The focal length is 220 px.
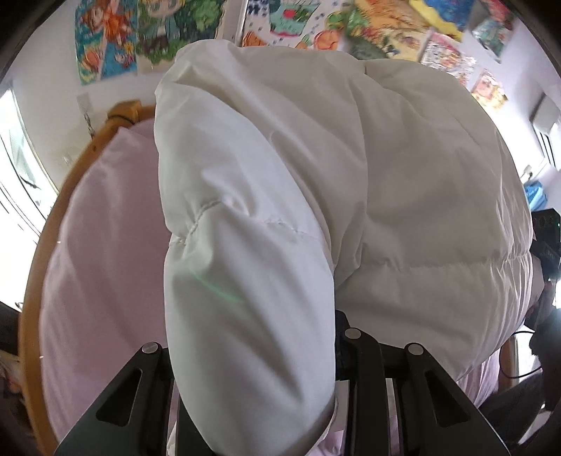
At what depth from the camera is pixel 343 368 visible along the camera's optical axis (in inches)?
2.62

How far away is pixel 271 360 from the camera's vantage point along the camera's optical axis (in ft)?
0.202

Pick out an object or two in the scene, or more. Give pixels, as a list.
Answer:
- pink sheet (98,266)
- white puffer jacket (350,196)

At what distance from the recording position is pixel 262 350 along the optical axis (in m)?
0.062

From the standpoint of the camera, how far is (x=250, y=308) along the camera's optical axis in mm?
65

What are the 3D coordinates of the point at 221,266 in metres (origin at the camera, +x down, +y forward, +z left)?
(0.011, 0.067, 0.020)

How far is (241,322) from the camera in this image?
0.211 feet

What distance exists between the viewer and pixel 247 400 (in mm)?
53

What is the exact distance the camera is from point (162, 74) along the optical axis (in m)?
0.406

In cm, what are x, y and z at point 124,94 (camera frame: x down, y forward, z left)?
(-41.5, 40.2, 47.4)

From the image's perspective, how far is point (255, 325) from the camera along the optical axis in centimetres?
6.4
